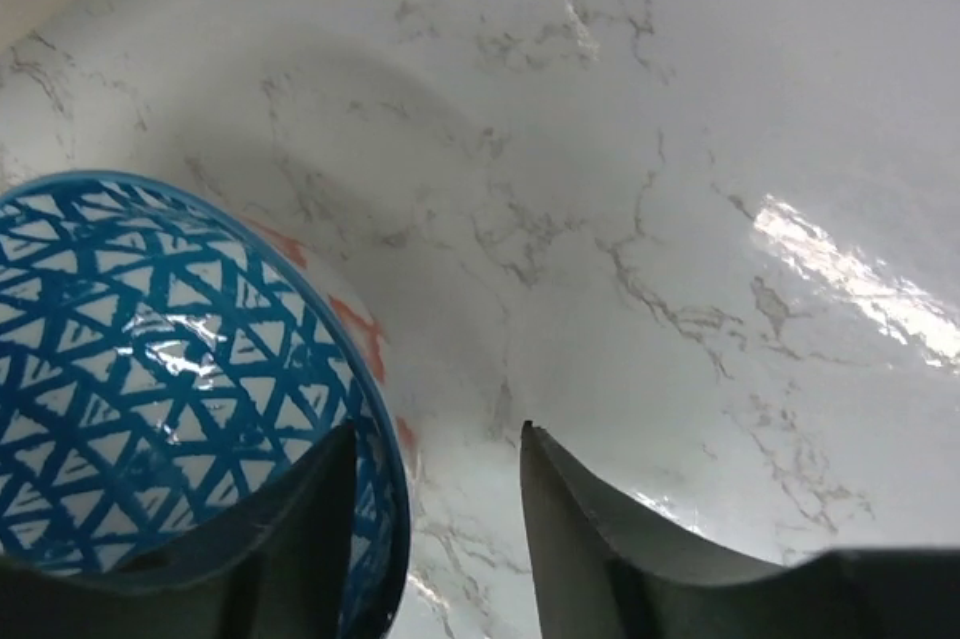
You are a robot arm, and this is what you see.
Q: Please report the distance between the fingertips and the dish located at (115, 368). Give it in inches. Round it.
A: around 3 inches
